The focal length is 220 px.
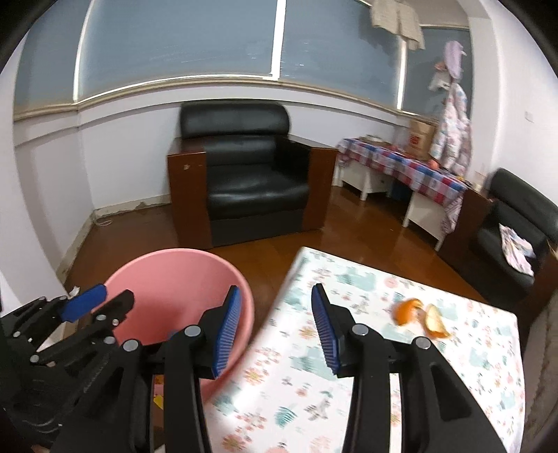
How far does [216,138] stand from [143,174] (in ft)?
2.212

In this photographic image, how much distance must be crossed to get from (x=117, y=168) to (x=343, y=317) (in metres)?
1.814

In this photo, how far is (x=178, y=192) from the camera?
89.4cm

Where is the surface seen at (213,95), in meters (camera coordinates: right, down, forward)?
(-0.458, -1.013, 1.249)

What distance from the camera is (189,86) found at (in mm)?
1139

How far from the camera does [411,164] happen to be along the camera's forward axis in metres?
1.311

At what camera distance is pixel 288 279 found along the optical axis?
342mm

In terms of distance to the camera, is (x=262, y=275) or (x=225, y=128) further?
(x=225, y=128)

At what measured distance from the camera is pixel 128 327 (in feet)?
0.853

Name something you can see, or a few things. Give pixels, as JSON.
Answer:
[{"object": "floral tablecloth", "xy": [349, 383]}]

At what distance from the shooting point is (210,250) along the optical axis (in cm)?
113.8

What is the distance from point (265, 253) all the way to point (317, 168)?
0.541m

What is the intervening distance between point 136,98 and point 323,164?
4.469 ft

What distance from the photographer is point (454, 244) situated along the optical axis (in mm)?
1068

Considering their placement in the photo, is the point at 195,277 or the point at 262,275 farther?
the point at 262,275

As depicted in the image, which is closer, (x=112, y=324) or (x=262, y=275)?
(x=112, y=324)

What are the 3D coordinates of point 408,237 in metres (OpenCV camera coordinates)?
(0.993, 0.008, 1.410)

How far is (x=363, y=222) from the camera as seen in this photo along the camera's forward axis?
155.3 centimetres
